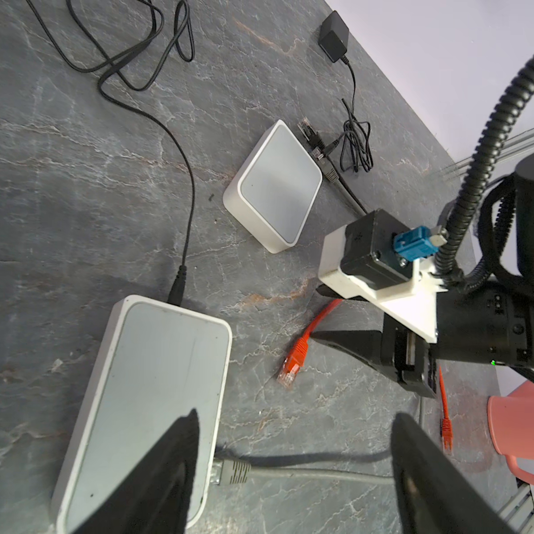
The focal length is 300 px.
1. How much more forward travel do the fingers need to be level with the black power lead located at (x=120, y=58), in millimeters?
about 190 millimeters
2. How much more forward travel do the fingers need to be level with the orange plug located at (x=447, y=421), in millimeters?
about 215 millimeters
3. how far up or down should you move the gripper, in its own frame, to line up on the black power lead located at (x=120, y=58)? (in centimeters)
up: 11.3 centimeters
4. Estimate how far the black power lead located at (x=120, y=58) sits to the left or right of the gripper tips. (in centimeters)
left: 11.5 centimeters
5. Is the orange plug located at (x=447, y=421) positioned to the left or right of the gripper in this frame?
right
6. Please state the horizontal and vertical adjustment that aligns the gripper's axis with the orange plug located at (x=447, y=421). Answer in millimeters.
right: 223 millimeters, down: 281 millimeters
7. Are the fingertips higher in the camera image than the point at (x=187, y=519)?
yes
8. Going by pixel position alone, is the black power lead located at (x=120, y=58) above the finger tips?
yes
